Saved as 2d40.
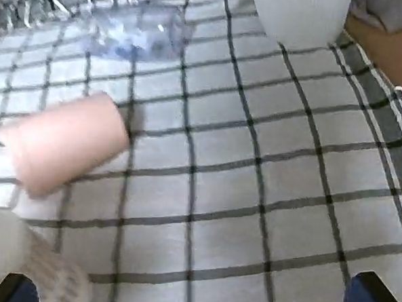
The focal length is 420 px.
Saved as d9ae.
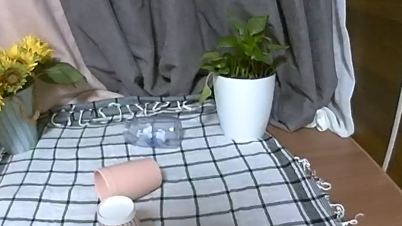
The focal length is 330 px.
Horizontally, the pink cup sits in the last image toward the left.
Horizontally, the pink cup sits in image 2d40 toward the left.
